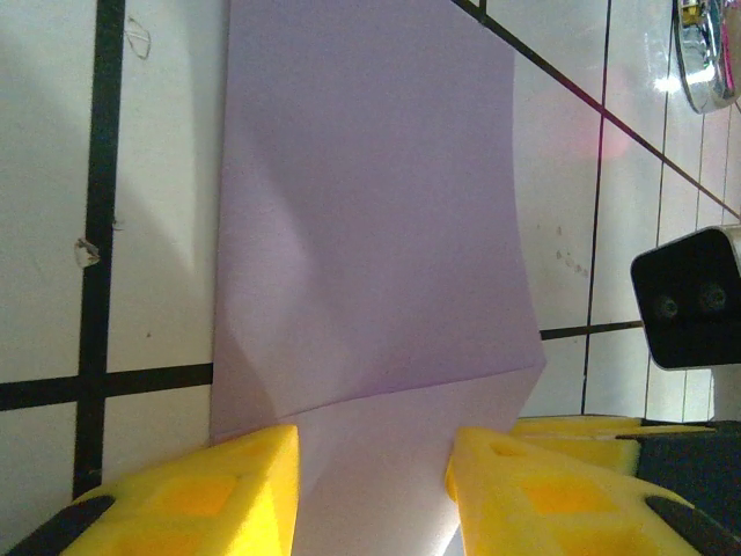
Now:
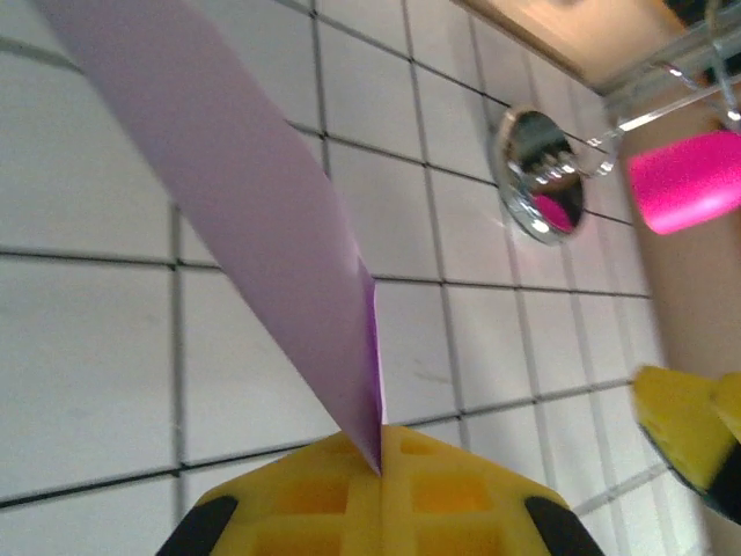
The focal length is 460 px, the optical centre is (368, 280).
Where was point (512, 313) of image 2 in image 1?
[655, 188]
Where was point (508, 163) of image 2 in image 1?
out of view
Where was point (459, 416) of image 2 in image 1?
[585, 330]
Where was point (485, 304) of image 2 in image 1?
[635, 168]
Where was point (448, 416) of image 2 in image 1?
[578, 327]
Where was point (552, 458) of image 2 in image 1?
[650, 400]
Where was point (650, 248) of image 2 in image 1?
out of view
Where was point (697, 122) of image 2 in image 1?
out of view
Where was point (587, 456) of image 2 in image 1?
[673, 402]
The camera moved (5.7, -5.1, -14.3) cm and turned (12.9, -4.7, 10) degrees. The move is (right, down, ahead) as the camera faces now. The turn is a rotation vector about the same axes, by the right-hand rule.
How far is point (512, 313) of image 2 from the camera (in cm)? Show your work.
Same point in image 1: (655, 188)
Lens distortion: small
With the camera's turn undone = (655, 188) rotated by (-12.9, 4.7, -10) degrees = (688, 238)
Shift in x = 688 − 512 = 176 px
Pixels from centre = 688 − 368 = 320 px
Depth = (focal length × move right − pixels from centre × move ahead) / shift = (460 × 5.7 − 320 × (-14.3)) / 176 = (2622 − (-4576)) / 176 = 7198 / 176 = 40.9 cm
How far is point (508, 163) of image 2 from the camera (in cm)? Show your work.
Same point in image 1: out of view, so can't triangulate
Estimated depth ≈ 43.6 cm
